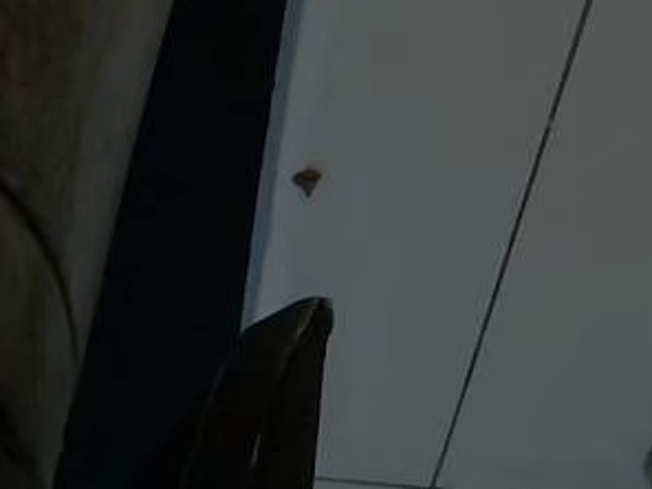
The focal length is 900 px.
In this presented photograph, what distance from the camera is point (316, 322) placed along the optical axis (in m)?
0.102

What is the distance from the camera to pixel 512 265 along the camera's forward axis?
2.156 feet

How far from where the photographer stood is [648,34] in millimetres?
574

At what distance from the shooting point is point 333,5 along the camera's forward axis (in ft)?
1.869

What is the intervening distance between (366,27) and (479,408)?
32.5 centimetres

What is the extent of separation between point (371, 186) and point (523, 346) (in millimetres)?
185

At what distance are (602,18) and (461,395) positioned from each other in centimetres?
31.6

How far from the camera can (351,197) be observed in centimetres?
63.0

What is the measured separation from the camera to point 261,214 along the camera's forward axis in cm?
63.1

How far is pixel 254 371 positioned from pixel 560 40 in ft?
1.763

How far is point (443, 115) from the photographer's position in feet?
1.980

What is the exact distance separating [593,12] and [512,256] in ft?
0.616

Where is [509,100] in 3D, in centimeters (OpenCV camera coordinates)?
(12.6, -9.9, 59.8)

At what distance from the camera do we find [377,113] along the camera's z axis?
0.603m

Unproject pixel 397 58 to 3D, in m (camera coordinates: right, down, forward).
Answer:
(0.048, -0.124, 0.587)

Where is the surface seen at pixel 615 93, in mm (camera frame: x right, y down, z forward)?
(200, -104, 593)

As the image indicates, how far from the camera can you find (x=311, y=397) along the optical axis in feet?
0.317

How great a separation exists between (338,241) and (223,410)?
22.12 inches
